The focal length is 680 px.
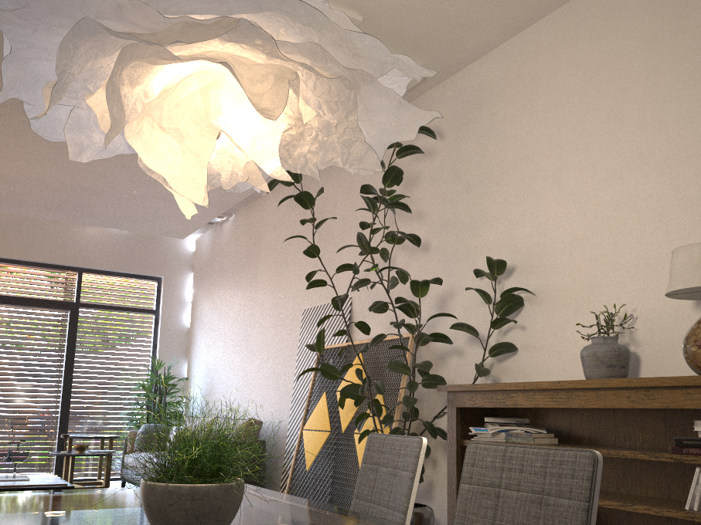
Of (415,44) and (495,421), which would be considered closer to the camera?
(495,421)

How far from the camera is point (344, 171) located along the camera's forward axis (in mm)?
6595

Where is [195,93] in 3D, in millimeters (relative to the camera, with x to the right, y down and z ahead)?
(-345, -376, 1545)

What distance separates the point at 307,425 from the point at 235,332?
2.72 meters

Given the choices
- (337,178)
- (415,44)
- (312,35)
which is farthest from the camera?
(337,178)

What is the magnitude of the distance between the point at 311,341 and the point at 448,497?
112 inches

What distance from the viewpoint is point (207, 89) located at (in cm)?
157

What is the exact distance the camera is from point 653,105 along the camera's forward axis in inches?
146

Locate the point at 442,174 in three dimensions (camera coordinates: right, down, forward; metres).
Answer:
(0.70, -0.66, 5.24)

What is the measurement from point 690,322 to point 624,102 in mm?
1306

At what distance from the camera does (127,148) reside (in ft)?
6.74

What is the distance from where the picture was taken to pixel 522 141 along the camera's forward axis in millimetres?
4525

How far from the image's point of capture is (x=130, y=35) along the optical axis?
1.35m

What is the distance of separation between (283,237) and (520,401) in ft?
14.5

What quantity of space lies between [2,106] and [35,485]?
3.25 metres

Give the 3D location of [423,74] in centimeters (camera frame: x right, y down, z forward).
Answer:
(17, -44, 164)

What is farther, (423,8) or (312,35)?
(423,8)

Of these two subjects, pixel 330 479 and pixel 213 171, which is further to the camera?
pixel 330 479

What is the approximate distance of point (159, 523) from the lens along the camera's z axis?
1.48 metres

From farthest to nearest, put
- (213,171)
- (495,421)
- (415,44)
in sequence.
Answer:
1. (415,44)
2. (495,421)
3. (213,171)

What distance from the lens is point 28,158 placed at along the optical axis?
6.89 metres

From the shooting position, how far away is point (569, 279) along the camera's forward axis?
4.02 m

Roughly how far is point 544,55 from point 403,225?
1741 mm
